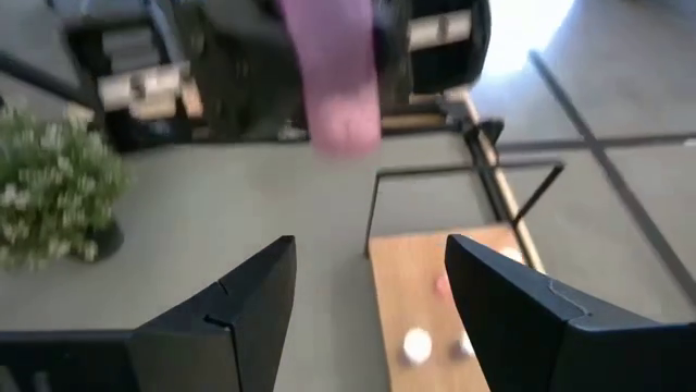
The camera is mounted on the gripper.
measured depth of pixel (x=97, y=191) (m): 0.38
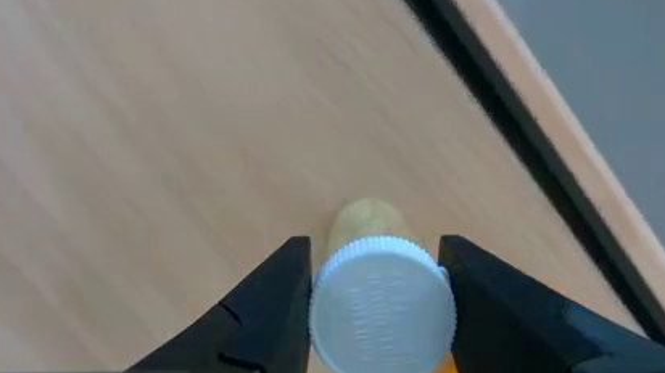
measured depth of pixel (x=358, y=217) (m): 0.15
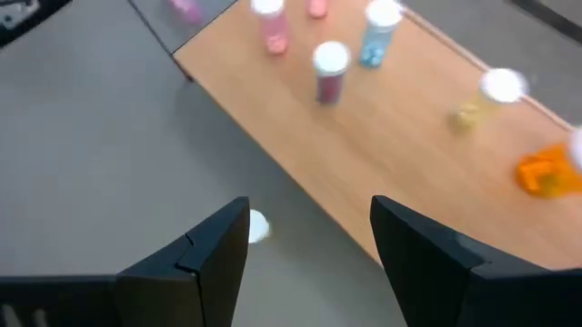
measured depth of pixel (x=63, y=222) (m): 0.32
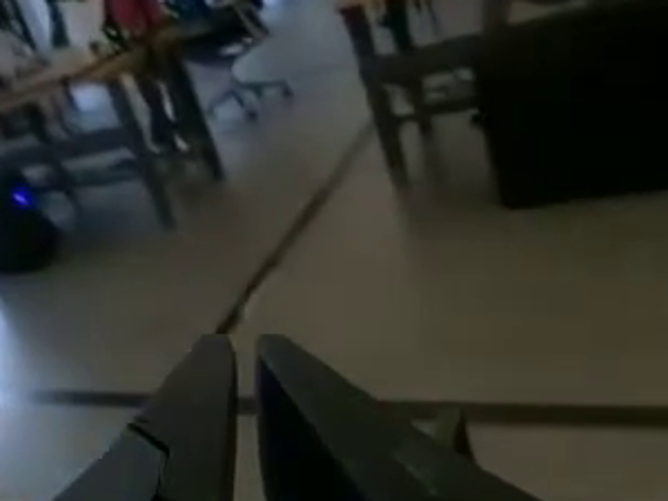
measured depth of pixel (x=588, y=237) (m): 2.29
